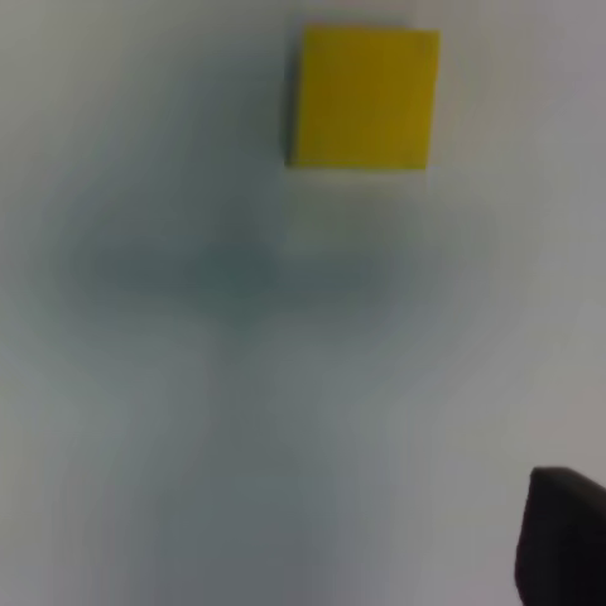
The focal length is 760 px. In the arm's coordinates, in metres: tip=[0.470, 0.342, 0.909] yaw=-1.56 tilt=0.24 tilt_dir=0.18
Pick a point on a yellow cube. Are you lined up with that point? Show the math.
Yellow cube: at (368, 81)
Where the gripper would land: (235, 312)
Gap right in the picture ≈ 0.042 m
Gap up in the picture ≈ 0.080 m
Picture right, in the arm's axes = (cos(yaw), sin(yaw)) = (cos(-1.56), sin(-1.56)) = (0.011, -1.000)
Picture up, in the arm's axes = (-sin(yaw), cos(yaw)) = (1.000, 0.011)
Move = gap right × picture right + gap up × picture up = 0.042 × (0.011, -1.000) + 0.080 × (1.000, 0.011) = (0.080, -0.041) m
New position = tip + move = (0.470, 0.342) + (0.080, -0.041) = (0.550, 0.301) m
Length of the move = √(0.080² + (-0.041)²) = 0.090 m
Lined up (within 0.02 m)? 0.090 ≥ 0.02, so no
